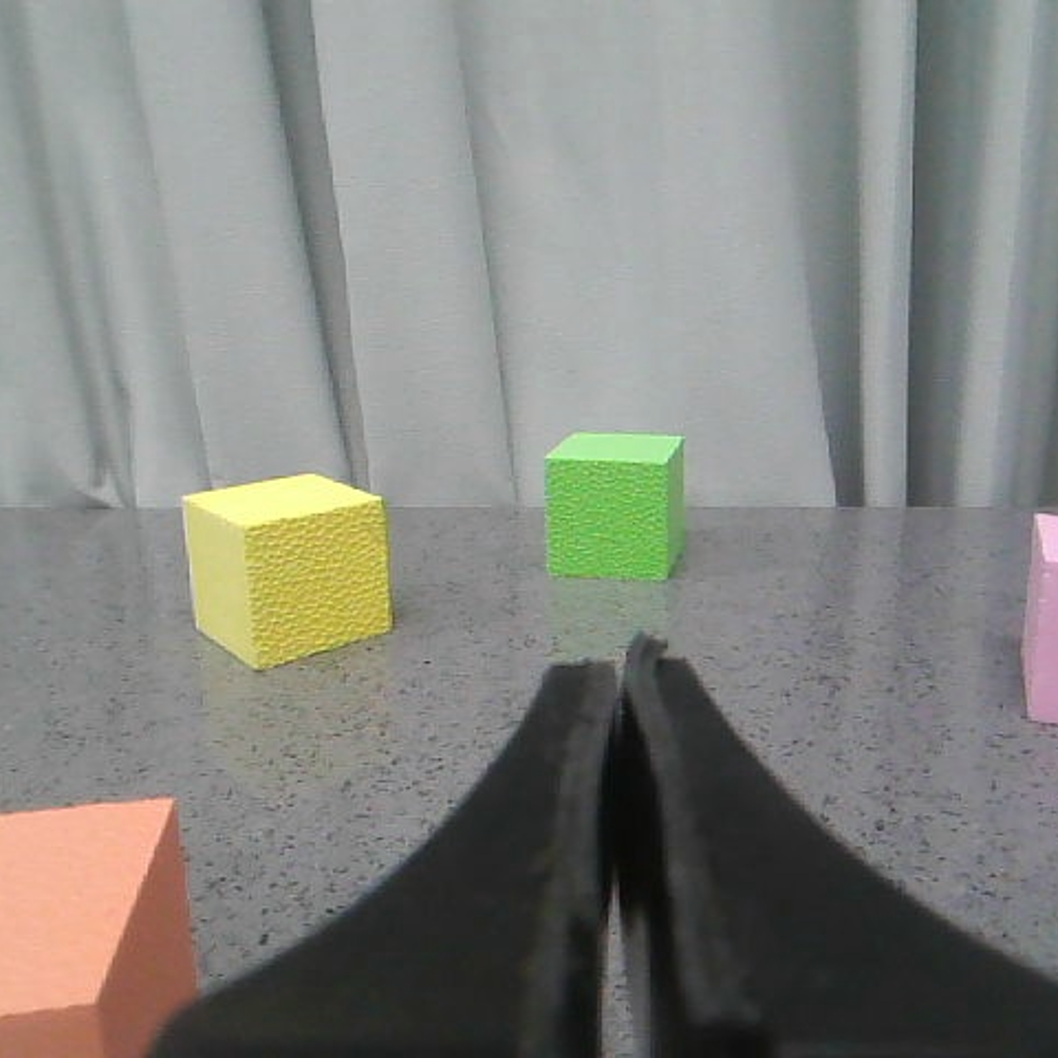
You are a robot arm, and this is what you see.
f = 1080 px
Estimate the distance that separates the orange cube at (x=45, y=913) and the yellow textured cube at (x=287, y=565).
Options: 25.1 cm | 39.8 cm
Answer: 25.1 cm
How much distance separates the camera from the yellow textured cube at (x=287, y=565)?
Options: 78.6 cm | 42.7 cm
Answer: 42.7 cm
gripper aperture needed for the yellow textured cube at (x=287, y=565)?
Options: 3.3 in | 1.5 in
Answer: 3.3 in
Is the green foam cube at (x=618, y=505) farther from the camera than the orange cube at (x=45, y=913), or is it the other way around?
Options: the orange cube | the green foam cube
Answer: the green foam cube
